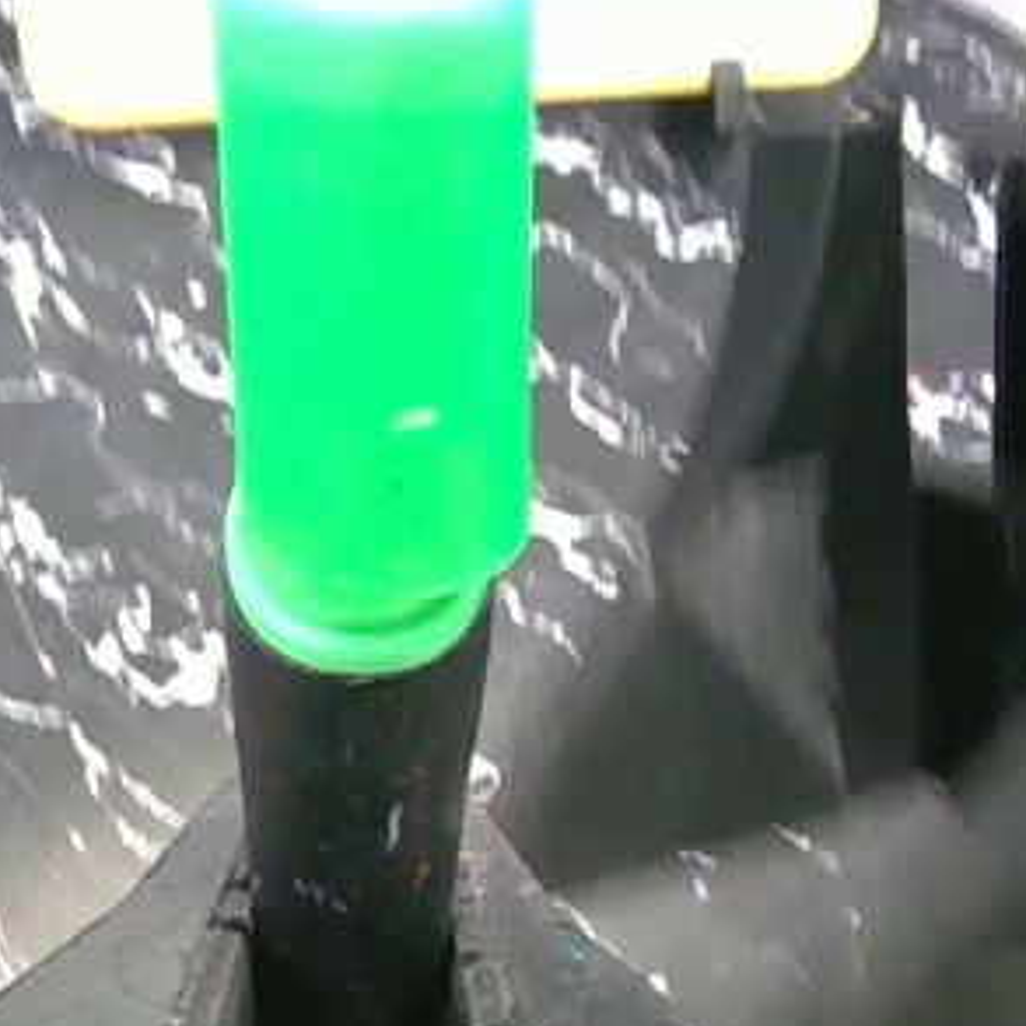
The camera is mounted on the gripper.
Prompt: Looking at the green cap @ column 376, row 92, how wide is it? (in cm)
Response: The true width of the green cap @ column 376, row 92 is 1.5 cm.

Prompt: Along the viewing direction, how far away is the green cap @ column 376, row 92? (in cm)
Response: The camera is separated from the green cap @ column 376, row 92 by 6.7 cm.

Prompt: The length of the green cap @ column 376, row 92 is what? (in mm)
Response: In the real world, the longest dimension of the green cap @ column 376, row 92 is about 35 mm.

